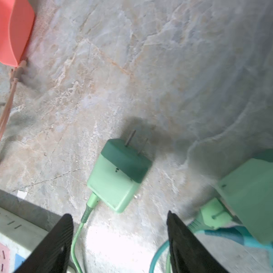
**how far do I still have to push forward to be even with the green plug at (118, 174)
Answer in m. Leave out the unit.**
0.032

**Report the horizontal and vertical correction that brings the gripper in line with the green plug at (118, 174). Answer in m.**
0.001 right, then 0.007 up

